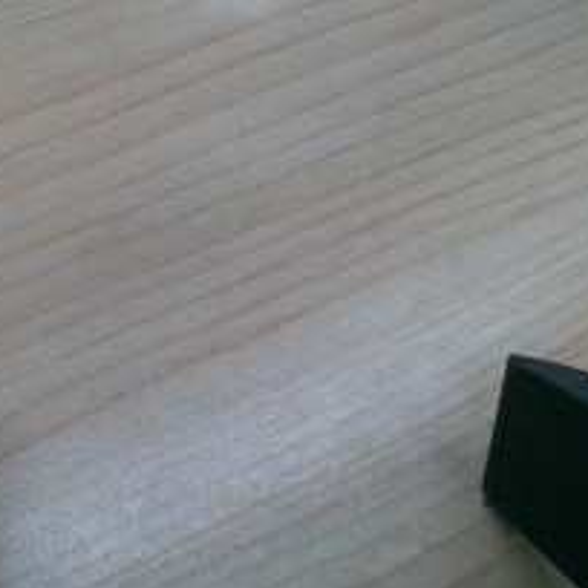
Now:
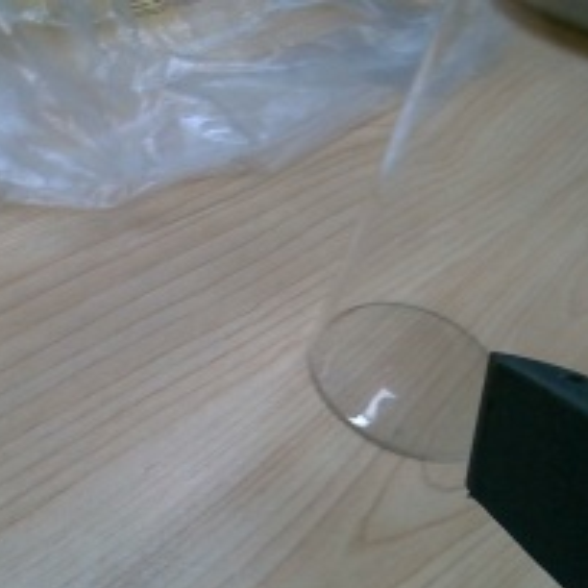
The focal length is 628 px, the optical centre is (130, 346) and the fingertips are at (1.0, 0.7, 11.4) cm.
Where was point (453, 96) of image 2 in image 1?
out of view
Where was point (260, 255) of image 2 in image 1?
out of view
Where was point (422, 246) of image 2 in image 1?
out of view
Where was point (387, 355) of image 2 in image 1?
out of view
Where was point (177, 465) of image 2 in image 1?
[466, 304]
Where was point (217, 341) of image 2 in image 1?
[535, 135]
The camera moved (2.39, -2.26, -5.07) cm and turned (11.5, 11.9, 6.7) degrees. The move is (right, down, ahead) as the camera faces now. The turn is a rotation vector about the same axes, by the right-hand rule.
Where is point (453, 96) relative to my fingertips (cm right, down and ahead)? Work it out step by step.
In image 1: out of view, so can't triangulate
Estimated depth ≈ 12.0 cm
Right of the camera = (x − centre x) × depth ÷ focal length = (453 − 130) × 12.0 ÷ 628 = 6.2 cm
Down from the camera = (y − centre y) × depth ÷ focal length = (96 − 346) × 12.0 ÷ 628 = -4.8 cm
Offset = (right, down, depth) − fingertips = (6.2, -4.8, 12.0) − (1.0, 0.7, 11.4) = (5.2, -5.5, 0.6) cm
Between the fingers? no
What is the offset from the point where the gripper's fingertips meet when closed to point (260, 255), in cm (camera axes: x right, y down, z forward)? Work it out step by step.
In image 1: out of view, so can't triangulate
Estimated depth ≈ 23.2 cm
Right of the camera = (x − centre x) × depth ÷ focal length = (260 − 130) × 23.2 ÷ 628 = 4.8 cm
Down from the camera = (y − centre y) × depth ÷ focal length = (255 − 346) × 23.2 ÷ 628 = -3.4 cm
Offset = (right, down, depth) − fingertips = (4.8, -3.4, 23.2) − (1.0, 0.7, 11.4) = (3.8, -4.1, 11.8) cm
Between the fingers? no
